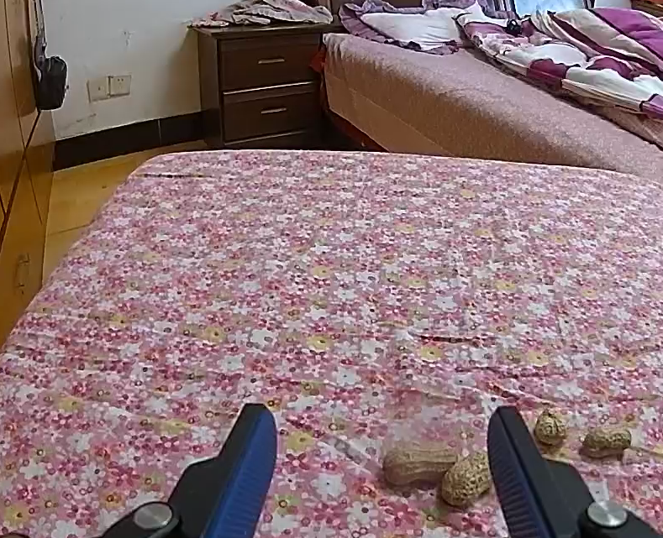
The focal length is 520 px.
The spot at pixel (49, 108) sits 1461 millimeters from the camera.
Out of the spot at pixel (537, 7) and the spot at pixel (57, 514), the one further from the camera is the spot at pixel (537, 7).
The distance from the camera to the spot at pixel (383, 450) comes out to 221 millimeters.
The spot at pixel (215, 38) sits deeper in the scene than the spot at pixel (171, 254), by 1302 millimeters.
